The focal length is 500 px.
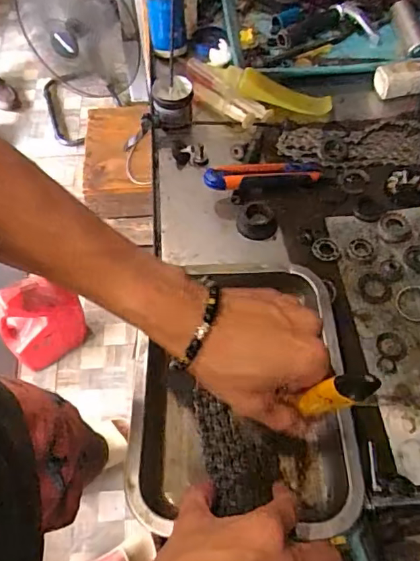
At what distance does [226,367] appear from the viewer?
0.32 metres

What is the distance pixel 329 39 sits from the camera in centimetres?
76.1

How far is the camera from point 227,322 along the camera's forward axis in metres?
0.33

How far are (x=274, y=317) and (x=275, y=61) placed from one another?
52.1cm

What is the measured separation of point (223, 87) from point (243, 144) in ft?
0.33

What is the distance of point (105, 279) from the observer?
31.5 centimetres

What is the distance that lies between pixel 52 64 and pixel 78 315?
130.8 centimetres

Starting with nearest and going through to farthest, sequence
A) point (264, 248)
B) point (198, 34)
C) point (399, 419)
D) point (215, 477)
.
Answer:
1. point (215, 477)
2. point (399, 419)
3. point (264, 248)
4. point (198, 34)

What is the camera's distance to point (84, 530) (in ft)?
3.98

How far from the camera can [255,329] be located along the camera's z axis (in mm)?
330

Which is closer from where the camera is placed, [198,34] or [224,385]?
[224,385]

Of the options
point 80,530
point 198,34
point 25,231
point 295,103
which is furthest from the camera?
point 80,530

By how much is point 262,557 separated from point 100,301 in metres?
0.18

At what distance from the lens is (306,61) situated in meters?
0.73

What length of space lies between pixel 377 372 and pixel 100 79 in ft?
6.14

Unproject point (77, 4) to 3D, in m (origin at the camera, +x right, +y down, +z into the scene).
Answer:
(-0.485, -1.002, 1.768)

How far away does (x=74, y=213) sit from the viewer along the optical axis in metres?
0.32

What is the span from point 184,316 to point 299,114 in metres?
0.46

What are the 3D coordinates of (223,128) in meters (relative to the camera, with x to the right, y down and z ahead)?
(0.017, -0.209, 0.682)

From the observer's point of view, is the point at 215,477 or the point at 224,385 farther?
the point at 215,477

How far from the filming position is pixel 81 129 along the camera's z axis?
2.08m

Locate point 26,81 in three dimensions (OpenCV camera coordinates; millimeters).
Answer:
(-821, -885, 2155)
